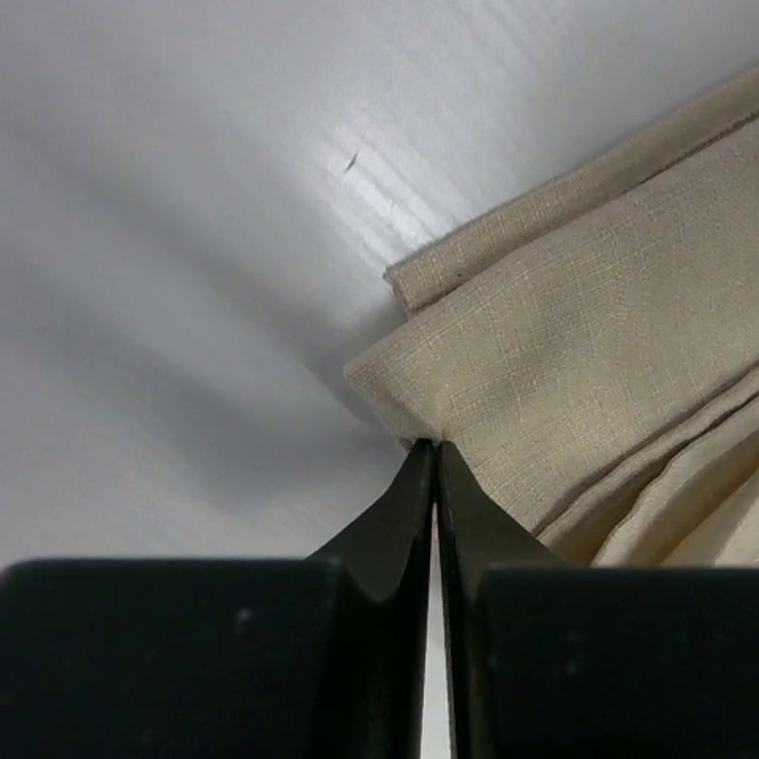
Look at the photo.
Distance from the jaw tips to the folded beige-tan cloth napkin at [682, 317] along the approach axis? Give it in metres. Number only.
0.032
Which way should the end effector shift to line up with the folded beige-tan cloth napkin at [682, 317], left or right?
right
